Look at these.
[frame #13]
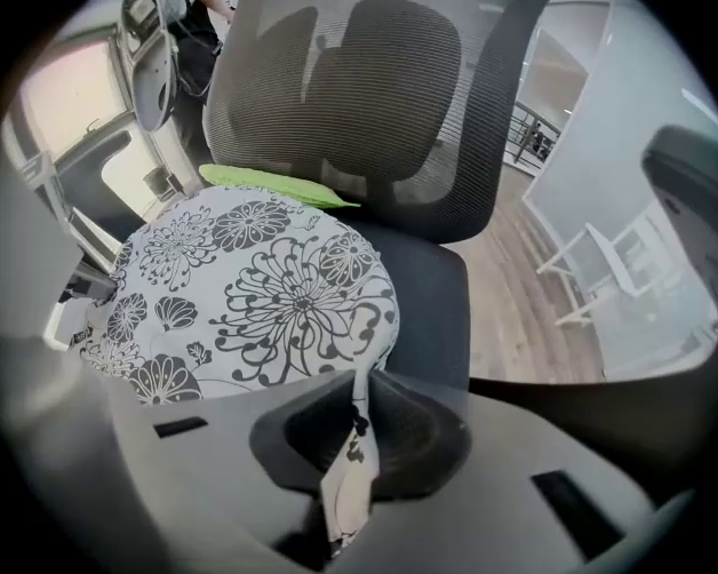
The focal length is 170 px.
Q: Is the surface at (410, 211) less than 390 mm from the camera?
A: yep
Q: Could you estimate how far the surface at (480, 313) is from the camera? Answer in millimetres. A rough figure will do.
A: ~640 mm
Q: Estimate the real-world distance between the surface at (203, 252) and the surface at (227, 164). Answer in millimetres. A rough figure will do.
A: ~219 mm
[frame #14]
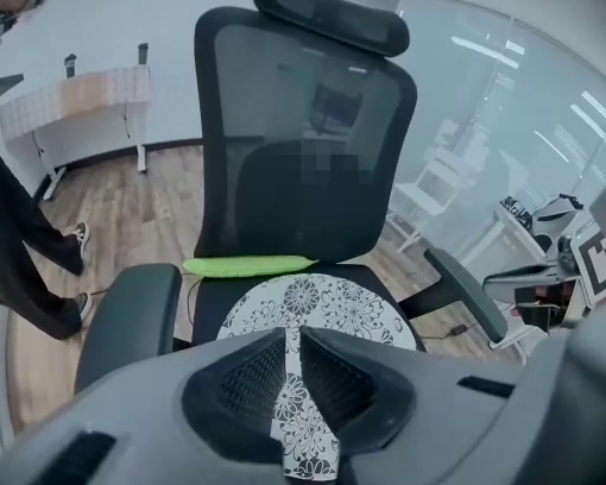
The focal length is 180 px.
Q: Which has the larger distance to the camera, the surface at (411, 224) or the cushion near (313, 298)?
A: the surface at (411, 224)
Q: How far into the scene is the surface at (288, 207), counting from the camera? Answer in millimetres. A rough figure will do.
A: ~371 mm
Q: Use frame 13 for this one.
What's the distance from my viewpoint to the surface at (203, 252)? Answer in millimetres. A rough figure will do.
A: ~156 mm
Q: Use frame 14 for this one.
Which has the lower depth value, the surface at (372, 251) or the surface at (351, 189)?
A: the surface at (351, 189)
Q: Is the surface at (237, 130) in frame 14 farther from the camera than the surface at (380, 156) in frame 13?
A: yep
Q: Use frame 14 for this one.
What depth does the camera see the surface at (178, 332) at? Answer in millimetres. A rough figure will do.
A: ~605 mm
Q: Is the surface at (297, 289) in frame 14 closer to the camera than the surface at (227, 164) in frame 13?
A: nope
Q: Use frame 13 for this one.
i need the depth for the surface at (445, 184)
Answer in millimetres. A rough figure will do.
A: ~166 mm
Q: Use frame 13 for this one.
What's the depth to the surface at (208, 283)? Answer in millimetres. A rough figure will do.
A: ~145 mm
